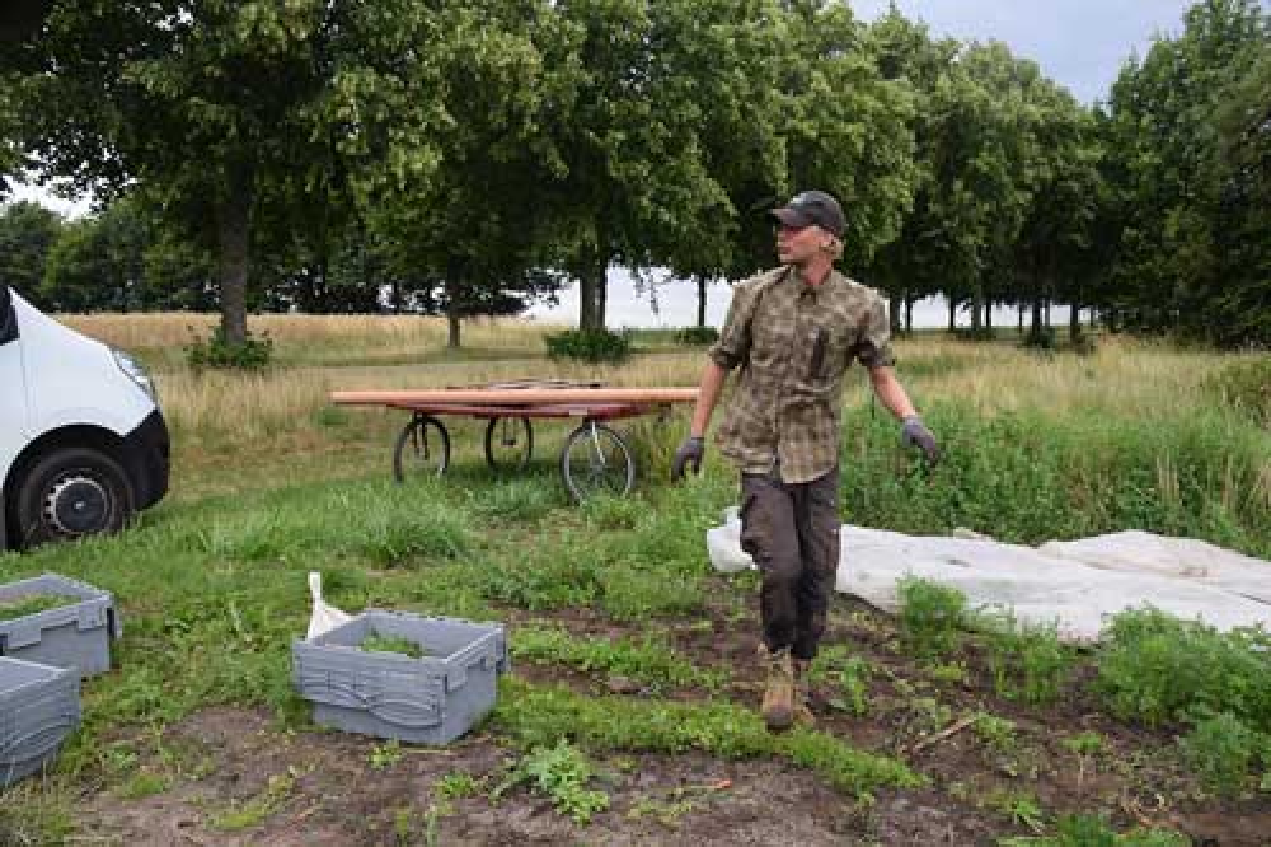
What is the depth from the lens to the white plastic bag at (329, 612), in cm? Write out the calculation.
Edges: (315, 571), (315, 638)
Actual size across the view: about 26.6 cm
Size in the image = 638 - 571 = 67 px
Focal length: about 1130 px
Distance from the camera = focal length * actual size / size in the image = 1130 * 26.6 / 67 = 448.6 cm
